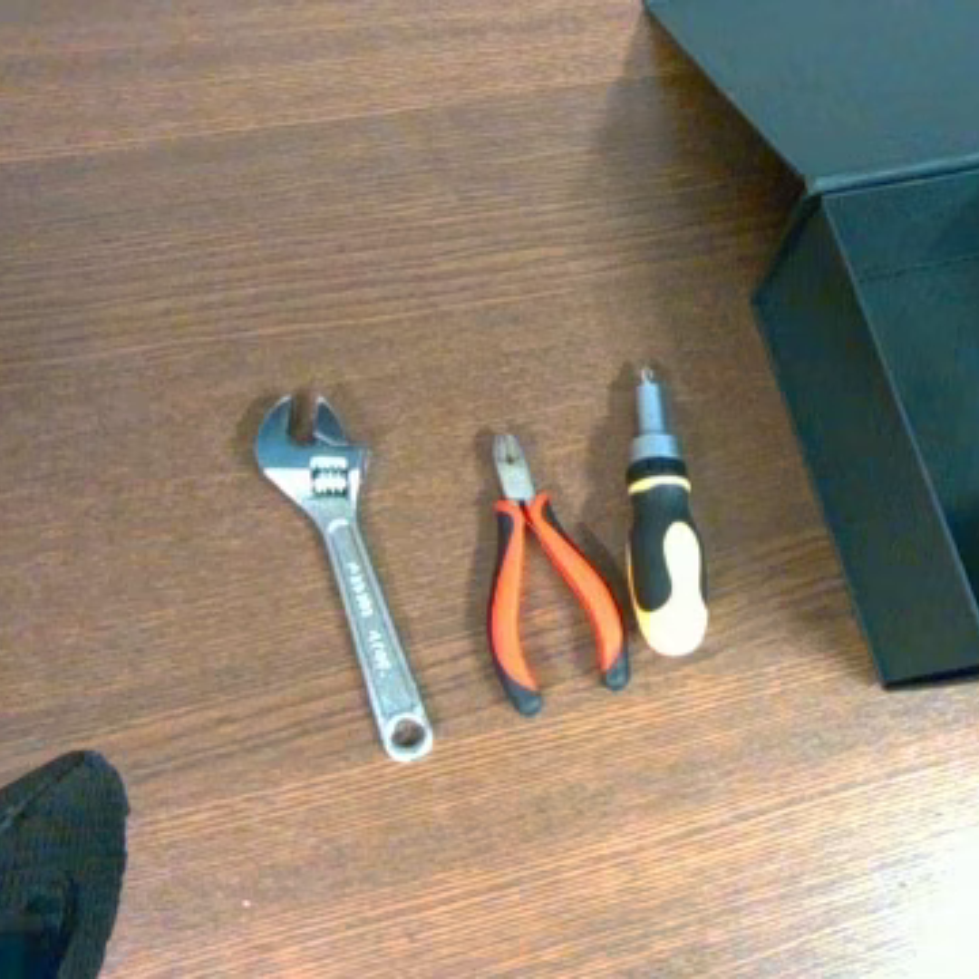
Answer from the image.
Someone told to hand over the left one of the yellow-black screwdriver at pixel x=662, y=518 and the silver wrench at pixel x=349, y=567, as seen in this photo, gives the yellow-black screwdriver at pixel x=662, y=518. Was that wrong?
yes
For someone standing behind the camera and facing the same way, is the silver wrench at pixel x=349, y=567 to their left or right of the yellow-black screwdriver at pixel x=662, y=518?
left
